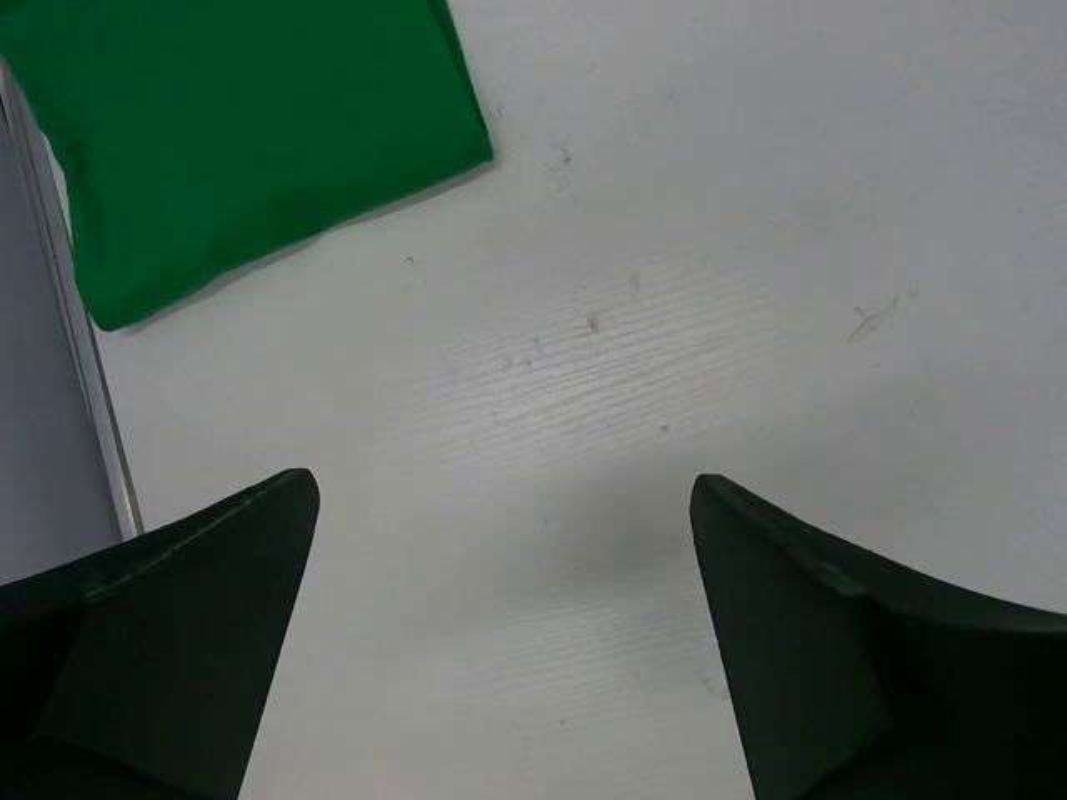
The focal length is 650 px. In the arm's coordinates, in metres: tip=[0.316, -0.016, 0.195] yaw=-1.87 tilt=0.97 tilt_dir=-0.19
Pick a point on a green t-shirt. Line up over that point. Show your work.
Green t-shirt: at (234, 134)
Going straight down, the gripper lands at: (571, 472)
Error right in the picture ≈ -0.173 m
Error up in the picture ≈ 0.173 m
Picture right, in the arm's axes = (cos(yaw), sin(yaw)) = (cos(-1.87), sin(-1.87)) = (-0.295, -0.956)
Picture up, in the arm's axes = (-sin(yaw), cos(yaw)) = (0.956, -0.295)
Move = error right · picture right + error up · picture up = -0.173 · (-0.295, -0.956) + 0.173 · (0.956, -0.295) = (0.216, 0.114) m
Target = tip + move = (0.316, -0.016) + (0.216, 0.114) = (0.532, 0.098) m
Length of the move = √(0.216² + 0.114²) = 0.244 m
Lined up already (within 0.02 m)? 0.244 ≥ 0.02, so no
